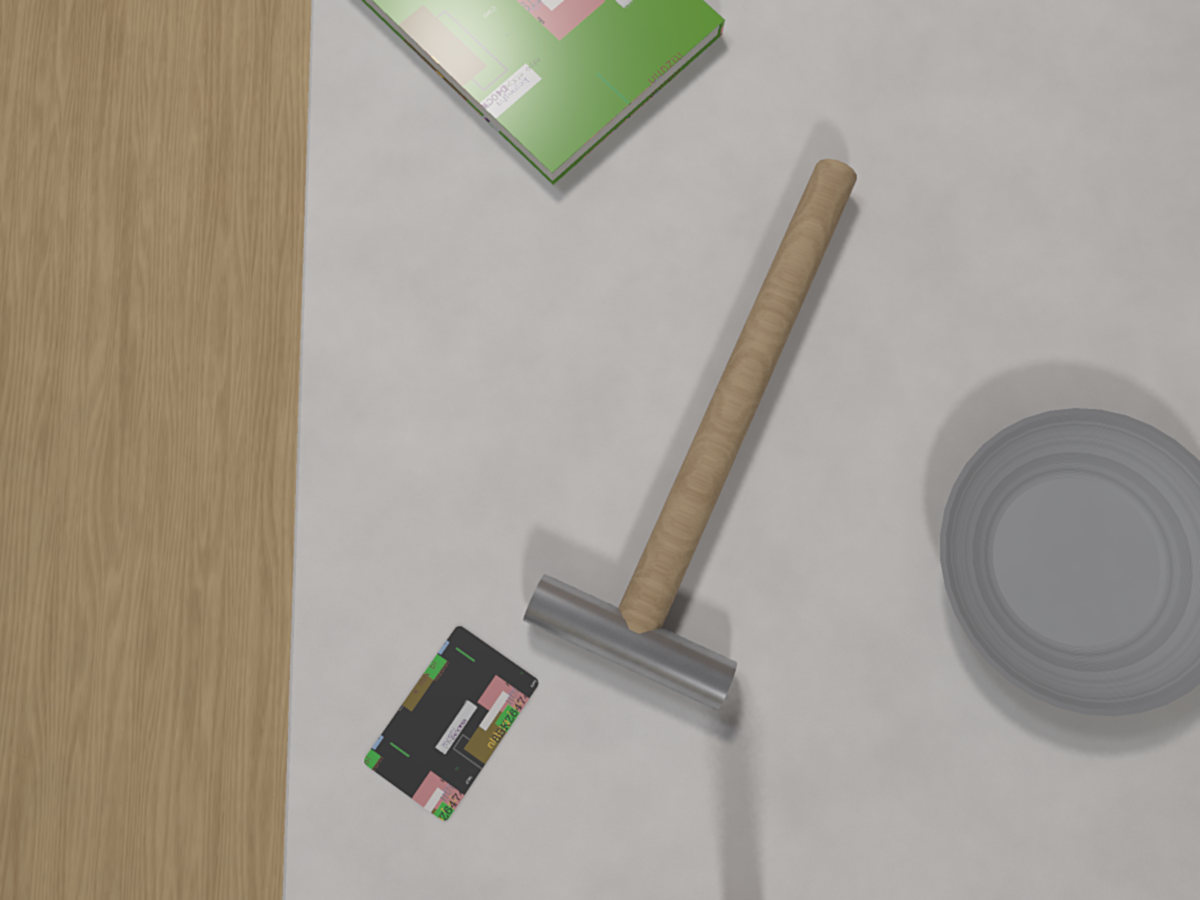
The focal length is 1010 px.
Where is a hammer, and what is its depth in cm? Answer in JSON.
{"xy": [702, 476], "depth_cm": 53.2}
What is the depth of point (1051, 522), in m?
0.550
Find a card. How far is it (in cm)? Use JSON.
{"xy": [451, 723], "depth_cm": 53.0}
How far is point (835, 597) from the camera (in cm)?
54.5
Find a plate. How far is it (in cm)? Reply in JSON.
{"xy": [1080, 560], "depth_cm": 54.6}
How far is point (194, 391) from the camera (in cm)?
131.9
